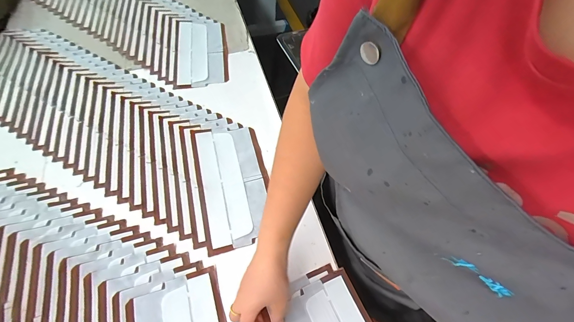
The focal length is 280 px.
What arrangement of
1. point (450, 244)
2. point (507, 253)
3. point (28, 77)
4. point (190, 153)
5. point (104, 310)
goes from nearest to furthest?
point (507, 253), point (450, 244), point (104, 310), point (190, 153), point (28, 77)

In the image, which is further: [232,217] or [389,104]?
[232,217]

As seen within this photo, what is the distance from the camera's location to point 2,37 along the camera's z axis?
2.254ft

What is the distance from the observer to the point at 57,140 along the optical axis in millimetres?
544

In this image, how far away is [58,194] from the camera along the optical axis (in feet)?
1.602

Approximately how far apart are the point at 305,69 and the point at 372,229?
0.177 metres

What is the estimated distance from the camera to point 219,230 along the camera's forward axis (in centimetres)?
46.8

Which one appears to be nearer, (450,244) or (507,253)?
(507,253)

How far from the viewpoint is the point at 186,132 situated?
56.1 cm

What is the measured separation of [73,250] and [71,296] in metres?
0.068

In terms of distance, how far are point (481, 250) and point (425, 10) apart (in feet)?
0.468

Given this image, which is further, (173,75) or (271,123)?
(271,123)

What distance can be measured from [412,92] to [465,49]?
40mm

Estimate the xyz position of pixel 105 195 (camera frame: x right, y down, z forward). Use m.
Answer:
(-0.320, 0.061, 0.496)

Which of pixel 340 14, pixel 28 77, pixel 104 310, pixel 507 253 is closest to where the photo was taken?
pixel 507 253

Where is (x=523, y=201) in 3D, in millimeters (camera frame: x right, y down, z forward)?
(126, 22, 150)

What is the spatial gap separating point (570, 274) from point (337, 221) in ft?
1.005

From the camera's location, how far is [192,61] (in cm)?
68.5

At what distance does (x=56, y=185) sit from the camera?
50.0 cm

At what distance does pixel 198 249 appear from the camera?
453 mm

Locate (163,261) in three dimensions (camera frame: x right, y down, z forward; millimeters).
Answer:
(-192, 156, 437)

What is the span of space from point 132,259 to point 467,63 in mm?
481

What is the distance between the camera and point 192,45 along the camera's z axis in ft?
2.343
